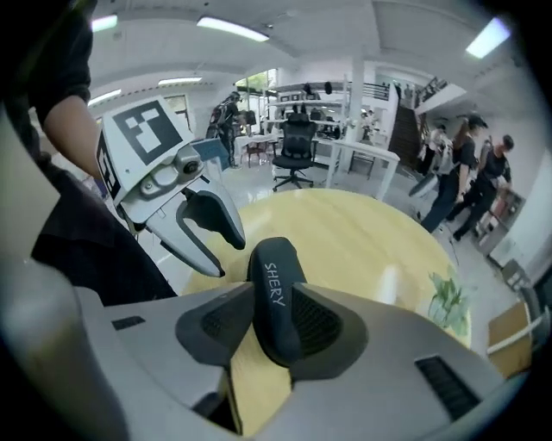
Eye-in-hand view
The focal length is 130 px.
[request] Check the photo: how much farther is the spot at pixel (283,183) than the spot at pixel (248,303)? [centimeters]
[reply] 193.1
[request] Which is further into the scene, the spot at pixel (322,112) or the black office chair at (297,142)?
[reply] spot at pixel (322,112)
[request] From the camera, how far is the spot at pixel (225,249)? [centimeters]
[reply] 22.7
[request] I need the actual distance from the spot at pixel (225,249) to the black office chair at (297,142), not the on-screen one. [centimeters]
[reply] 215.0
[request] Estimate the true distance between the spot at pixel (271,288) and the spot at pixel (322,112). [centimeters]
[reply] 341.6
